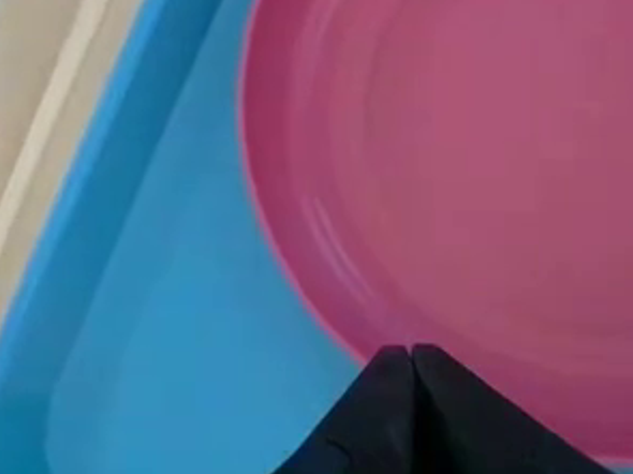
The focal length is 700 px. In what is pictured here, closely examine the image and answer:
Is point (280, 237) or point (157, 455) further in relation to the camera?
point (157, 455)

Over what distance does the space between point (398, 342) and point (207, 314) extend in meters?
0.085

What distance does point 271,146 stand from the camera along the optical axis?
260mm

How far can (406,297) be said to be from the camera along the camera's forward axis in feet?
0.804

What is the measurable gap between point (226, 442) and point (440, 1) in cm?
19.2

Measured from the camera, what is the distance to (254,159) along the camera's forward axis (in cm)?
25.4

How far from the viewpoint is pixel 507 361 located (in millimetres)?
232

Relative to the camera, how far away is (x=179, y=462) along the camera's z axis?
0.269 meters

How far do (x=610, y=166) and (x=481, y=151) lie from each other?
46 millimetres

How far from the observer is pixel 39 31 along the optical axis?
337mm

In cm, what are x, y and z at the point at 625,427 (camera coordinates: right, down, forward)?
(9.6, 6.0, 21.0)

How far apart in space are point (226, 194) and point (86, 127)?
2.51 inches

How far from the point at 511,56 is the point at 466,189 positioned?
5.5cm

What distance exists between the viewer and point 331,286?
0.242 m

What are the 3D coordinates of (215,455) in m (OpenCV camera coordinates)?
(-0.039, 0.084, 0.265)

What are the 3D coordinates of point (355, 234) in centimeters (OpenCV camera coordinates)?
(1.4, -0.1, 25.5)

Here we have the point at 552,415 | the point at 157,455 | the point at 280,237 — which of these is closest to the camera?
the point at 552,415

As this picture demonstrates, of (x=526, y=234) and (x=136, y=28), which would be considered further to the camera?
(x=136, y=28)

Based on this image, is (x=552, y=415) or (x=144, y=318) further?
(x=144, y=318)

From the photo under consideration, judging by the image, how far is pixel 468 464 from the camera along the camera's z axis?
69mm

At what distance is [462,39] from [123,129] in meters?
0.142

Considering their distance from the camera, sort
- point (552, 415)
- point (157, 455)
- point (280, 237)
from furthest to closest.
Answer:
point (157, 455)
point (280, 237)
point (552, 415)

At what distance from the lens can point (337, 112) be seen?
270 mm
